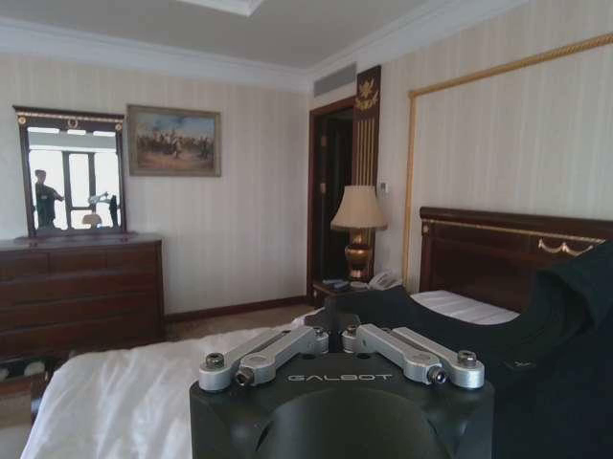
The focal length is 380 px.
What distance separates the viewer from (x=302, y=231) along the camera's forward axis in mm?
4114

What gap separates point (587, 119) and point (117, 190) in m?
3.253

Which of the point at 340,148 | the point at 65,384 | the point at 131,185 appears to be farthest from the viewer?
the point at 340,148

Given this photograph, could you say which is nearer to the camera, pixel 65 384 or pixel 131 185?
pixel 65 384

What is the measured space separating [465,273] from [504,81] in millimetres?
1105

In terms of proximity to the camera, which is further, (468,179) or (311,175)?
(311,175)

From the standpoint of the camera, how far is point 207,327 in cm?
345.8

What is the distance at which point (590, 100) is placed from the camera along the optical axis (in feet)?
5.509

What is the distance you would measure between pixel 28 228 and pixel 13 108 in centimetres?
89.5

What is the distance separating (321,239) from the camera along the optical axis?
4045 millimetres

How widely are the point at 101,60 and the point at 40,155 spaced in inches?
35.53

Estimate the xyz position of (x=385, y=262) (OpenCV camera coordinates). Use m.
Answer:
(0.606, 0.222, 2.971)

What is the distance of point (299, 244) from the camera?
4115 millimetres

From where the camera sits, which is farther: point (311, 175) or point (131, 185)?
point (311, 175)

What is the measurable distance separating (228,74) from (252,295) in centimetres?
219.6

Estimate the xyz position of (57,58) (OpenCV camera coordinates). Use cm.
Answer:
(-194.6, -136.6, 290.5)

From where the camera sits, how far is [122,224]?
10.605ft

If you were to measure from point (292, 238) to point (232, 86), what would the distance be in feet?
5.352

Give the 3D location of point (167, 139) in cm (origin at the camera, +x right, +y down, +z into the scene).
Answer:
(-125.7, -84.9, 334.5)

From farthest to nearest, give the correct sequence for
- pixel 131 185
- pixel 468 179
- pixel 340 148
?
pixel 340 148 > pixel 131 185 > pixel 468 179

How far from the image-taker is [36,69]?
285.3 cm

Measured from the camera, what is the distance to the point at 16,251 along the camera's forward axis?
2547 mm

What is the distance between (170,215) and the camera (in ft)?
11.328
